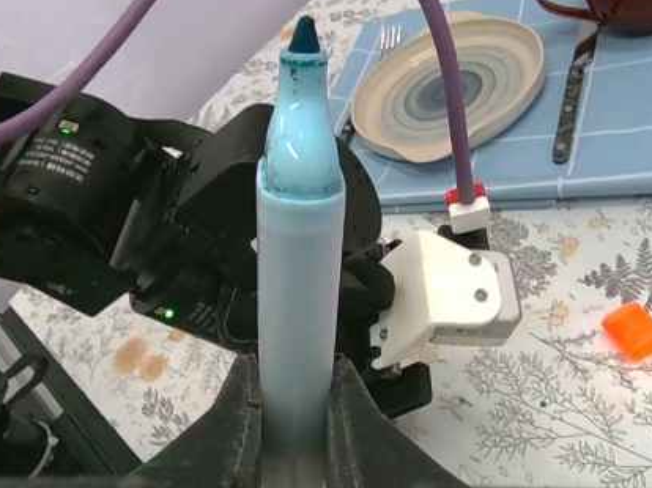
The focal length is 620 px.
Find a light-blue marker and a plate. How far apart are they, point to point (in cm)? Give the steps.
Light-blue marker: at (300, 181), depth: about 9.4 cm
Plate: at (397, 107), depth: about 61.3 cm
Offset in the image plane: about 19.2 cm
Depth offset = 61.3 - 9.4 = 51.9 cm
Total distance = sqrt(offset in the image plane^2 + depth offset^2) = sqrt(19.2^2 + 51.9^2) = 55.3 cm
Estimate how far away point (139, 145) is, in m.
0.271
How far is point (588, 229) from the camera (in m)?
0.446
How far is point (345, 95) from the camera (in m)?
0.676
